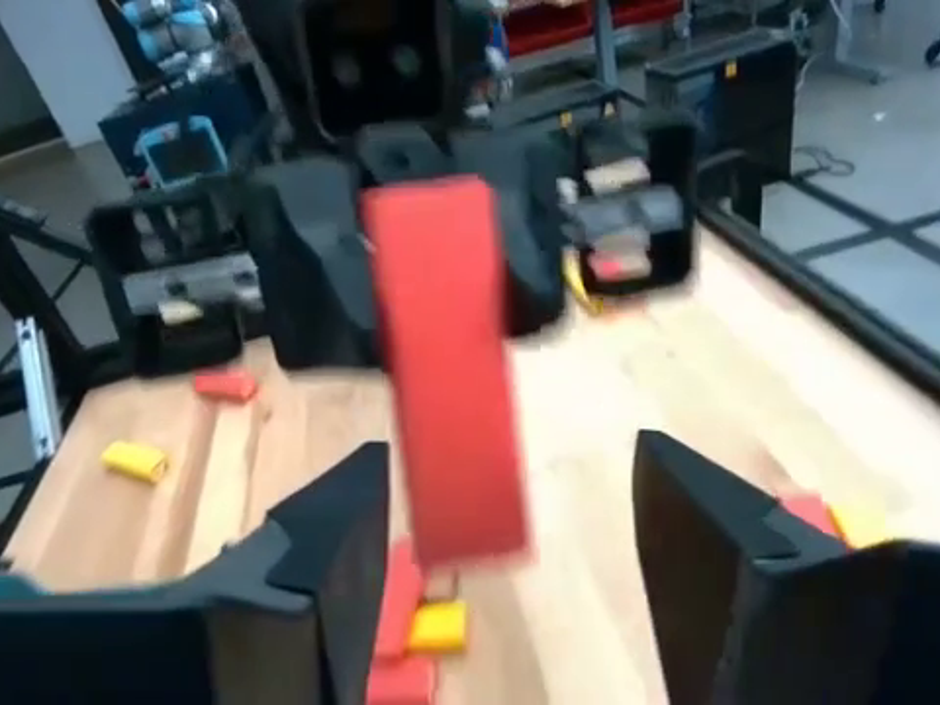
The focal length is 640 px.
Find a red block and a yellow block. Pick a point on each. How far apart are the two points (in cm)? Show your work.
Red block: pixel (429, 222), depth ≈ 10.9 cm
Yellow block: pixel (439, 623), depth ≈ 36.4 cm
Difference in the image plane ≈ 17.7 cm
Depth difference = 36.4 - 10.9 = 25.5 cm
Total distance = sqrt(difference in the image plane^2 + depth difference^2) = sqrt(17.7^2 + 25.5^2) = 31.0 cm
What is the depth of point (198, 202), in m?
0.177
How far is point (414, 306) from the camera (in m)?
0.110
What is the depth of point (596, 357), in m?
0.541
